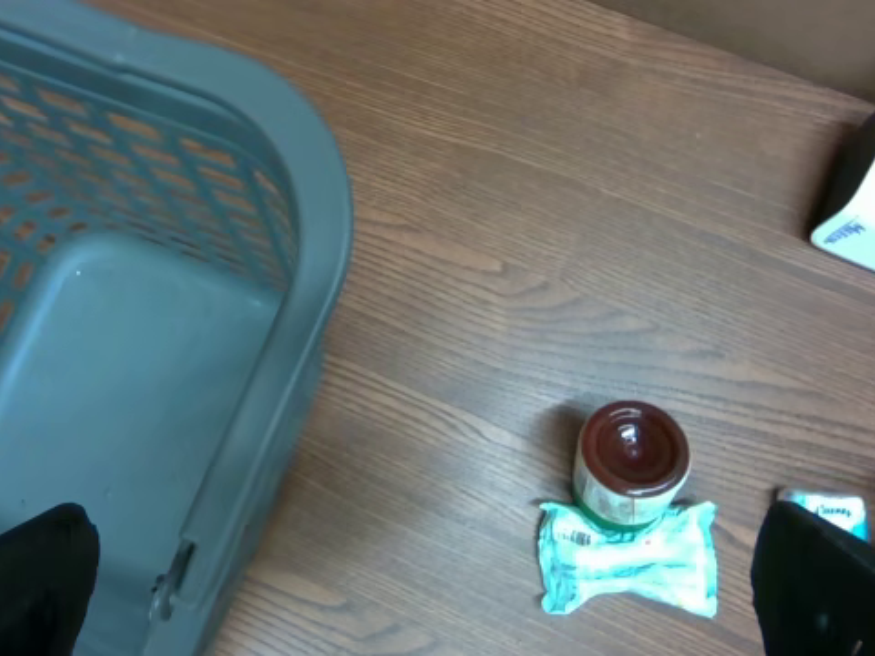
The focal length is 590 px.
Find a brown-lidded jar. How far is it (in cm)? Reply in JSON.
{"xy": [633, 463], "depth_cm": 36.1}
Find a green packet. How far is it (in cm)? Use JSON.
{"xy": [653, 562], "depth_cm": 40.9}
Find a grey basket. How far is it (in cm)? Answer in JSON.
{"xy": [86, 206], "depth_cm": 41.1}
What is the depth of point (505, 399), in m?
0.460
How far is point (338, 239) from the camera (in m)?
0.193
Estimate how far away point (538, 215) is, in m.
0.486
